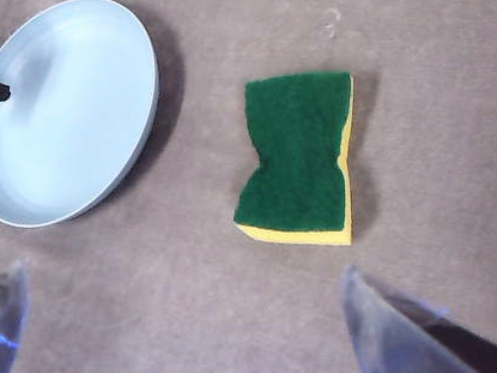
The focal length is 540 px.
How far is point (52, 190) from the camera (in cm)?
44.7
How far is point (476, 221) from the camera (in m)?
0.295
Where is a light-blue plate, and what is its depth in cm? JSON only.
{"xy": [48, 151], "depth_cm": 46.1}
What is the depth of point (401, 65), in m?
0.339
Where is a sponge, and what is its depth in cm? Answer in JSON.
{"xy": [295, 197], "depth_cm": 31.1}
